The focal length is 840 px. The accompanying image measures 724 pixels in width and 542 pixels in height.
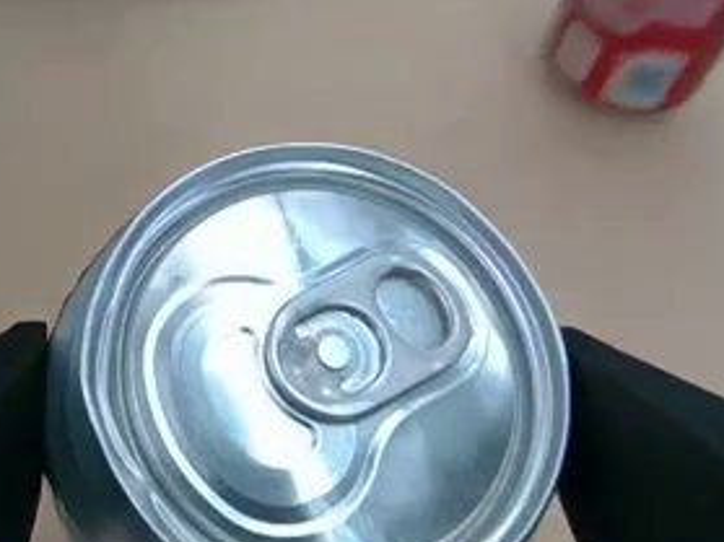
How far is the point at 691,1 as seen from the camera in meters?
0.317

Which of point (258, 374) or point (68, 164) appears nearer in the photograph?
point (258, 374)

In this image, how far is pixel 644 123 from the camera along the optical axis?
365 mm

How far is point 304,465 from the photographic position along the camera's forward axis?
0.087 meters

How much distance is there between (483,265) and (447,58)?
288mm

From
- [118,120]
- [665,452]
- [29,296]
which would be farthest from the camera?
[118,120]

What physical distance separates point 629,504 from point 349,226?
0.132ft

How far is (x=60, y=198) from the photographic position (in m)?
0.295

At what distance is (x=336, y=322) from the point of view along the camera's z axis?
93 millimetres

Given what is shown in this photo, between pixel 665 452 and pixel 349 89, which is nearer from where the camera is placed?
pixel 665 452

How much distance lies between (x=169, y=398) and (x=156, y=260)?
0.051 ft

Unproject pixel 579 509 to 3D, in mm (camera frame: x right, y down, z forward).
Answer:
(23, 26, 100)

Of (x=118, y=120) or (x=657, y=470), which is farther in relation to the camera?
(x=118, y=120)

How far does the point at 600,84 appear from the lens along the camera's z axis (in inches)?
13.95

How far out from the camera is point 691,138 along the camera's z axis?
0.364 meters

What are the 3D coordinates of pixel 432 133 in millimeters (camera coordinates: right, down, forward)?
(26, -55, 343)

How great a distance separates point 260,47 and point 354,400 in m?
0.292

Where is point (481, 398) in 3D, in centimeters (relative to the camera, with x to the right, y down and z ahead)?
(1.2, 1.3, 9.3)

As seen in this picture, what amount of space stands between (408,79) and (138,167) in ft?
0.403

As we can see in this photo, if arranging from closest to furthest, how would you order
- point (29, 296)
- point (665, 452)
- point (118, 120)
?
point (665, 452) → point (29, 296) → point (118, 120)

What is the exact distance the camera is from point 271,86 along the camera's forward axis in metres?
0.344

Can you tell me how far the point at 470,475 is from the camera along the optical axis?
0.296 ft

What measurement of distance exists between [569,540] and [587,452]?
6.88 inches
